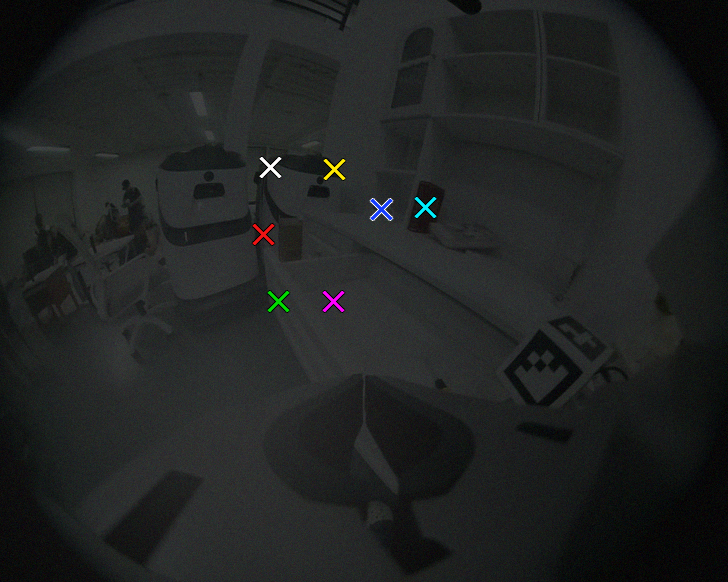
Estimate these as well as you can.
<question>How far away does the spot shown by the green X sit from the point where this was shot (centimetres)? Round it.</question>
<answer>In camera coordinates, the spot shown by the green X has a depth of 31 centimeters.</answer>
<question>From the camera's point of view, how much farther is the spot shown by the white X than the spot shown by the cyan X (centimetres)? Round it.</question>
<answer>Depth-wise, the spot shown by the white X exceeds the spot shown by the cyan X by 25 centimeters.</answer>
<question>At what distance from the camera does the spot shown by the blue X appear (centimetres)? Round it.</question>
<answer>The camera is separated from the spot shown by the blue X by 70 centimeters.</answer>
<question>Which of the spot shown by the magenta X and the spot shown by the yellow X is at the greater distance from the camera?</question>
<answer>Between the spot shown by the magenta X and the spot shown by the yellow X, the object deeper in the scene is the spot shown by the yellow X.</answer>
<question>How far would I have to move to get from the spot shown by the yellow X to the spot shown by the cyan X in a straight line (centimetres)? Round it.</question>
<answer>The actual distance between the spot shown by the yellow X and the spot shown by the cyan X is close to 79 centimeters.</answer>
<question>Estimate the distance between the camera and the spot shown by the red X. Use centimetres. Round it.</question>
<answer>Along the camera's viewing axis, the spot shown by the red X is 116 centimeters out.</answer>
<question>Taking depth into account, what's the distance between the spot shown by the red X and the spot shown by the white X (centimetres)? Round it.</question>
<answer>Between the spot shown by the red X and the spot shown by the white X, the distance is 48 centimeters.</answer>
